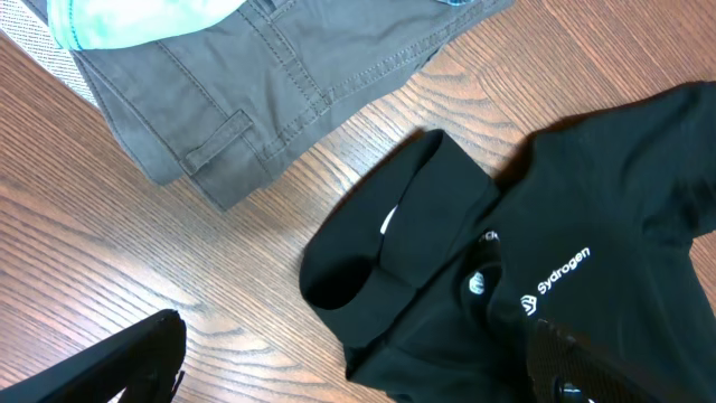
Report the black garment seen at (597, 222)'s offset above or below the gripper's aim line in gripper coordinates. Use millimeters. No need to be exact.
96 down

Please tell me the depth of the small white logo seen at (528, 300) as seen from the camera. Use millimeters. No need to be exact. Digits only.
336

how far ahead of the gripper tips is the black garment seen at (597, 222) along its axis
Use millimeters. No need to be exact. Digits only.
230

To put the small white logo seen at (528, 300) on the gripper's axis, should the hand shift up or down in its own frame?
down

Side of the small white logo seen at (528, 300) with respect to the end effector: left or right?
right

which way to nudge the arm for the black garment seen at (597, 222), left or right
right

